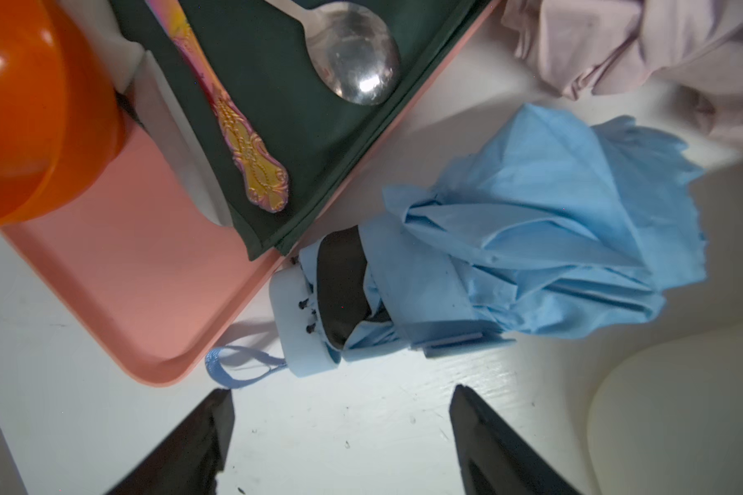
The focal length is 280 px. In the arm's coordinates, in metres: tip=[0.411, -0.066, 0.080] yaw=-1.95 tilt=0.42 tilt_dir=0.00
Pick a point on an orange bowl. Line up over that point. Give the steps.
Orange bowl: at (15, 107)
Spot straight below the gripper: (353, 357)
Gap right in the picture ≈ -0.183 m
Gap up in the picture ≈ 0.116 m
Picture right, in the arm's axes = (cos(yaw), sin(yaw)) = (cos(-1.95), sin(-1.95)) = (-0.370, -0.929)
Picture up, in the arm's axes = (-sin(yaw), cos(yaw)) = (0.929, -0.370)
Move = gap right × picture right + gap up × picture up = -0.183 × (-0.370, -0.929) + 0.116 × (0.929, -0.370) = (0.175, 0.127) m
Target = tip + move = (0.411, -0.066) + (0.175, 0.127) = (0.586, 0.061) m
Distance to move = √(0.175² + 0.127²) = 0.216 m
Lined up already (within 0.02 m)? 0.216 ≥ 0.02, so no
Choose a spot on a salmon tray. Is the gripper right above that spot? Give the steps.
Salmon tray: at (121, 278)
Spot straight below the gripper: (353, 357)
Gap right in the picture ≈ -0.161 m
Gap up in the picture ≈ 0.021 m
Picture right, in the arm's axes = (cos(yaw), sin(yaw)) = (cos(-1.95), sin(-1.95)) = (-0.370, -0.929)
Picture up, in the arm's axes = (-sin(yaw), cos(yaw)) = (0.929, -0.370)
Move = gap right × picture right + gap up × picture up = -0.161 × (-0.370, -0.929) + 0.021 × (0.929, -0.370) = (0.079, 0.142) m
Target = tip + move = (0.411, -0.066) + (0.079, 0.142) = (0.490, 0.076) m
Distance to move = √(0.079² + 0.142²) = 0.162 m
Lined up (within 0.02 m)? 0.162 ≥ 0.02, so no
